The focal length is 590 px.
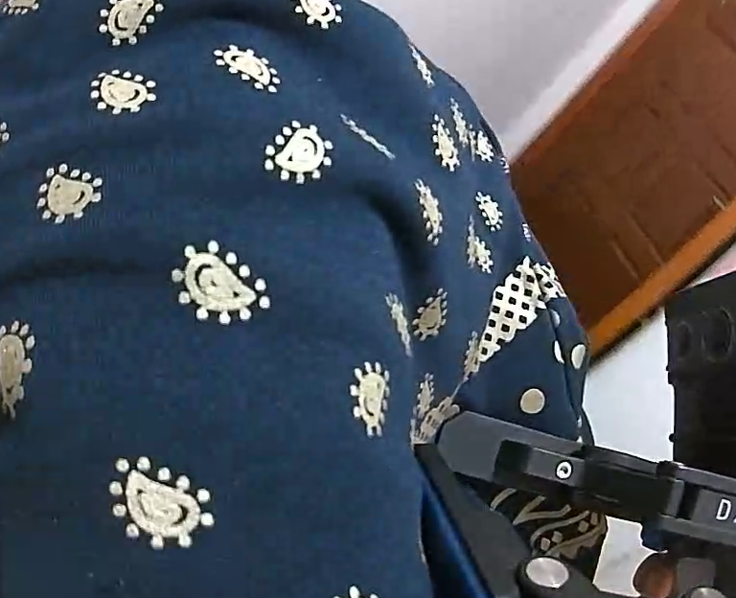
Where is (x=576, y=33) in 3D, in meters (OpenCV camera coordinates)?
(0.795, -0.943, 1.894)

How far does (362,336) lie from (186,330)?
0.025m

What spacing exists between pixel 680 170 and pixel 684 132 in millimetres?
133

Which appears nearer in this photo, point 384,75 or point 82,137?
point 82,137

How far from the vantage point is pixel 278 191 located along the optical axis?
87 millimetres

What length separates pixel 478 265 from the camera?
13.5 cm

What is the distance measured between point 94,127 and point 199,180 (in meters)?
0.020

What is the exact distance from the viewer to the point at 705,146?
1.706m

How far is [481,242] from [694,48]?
2.156m

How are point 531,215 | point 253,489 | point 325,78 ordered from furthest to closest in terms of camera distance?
point 531,215
point 325,78
point 253,489

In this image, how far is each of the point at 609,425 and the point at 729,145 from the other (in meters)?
1.069

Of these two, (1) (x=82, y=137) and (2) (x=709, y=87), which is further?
(2) (x=709, y=87)

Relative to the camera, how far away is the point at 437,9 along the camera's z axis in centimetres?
159.4

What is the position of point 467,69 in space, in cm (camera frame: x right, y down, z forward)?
(35.6, -75.9, 185.8)

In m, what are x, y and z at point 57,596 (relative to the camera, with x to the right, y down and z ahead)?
(-0.038, 0.039, 0.061)

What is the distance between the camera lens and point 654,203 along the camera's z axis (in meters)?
1.832

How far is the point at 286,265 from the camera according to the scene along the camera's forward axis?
3.24 inches

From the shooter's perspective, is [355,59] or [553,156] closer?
[355,59]

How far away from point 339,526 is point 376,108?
7.6cm

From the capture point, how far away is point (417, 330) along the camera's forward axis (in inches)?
4.15

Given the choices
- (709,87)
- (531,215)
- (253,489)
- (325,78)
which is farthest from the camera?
(531,215)

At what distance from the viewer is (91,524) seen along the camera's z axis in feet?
0.209

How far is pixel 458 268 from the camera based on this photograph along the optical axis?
0.119m
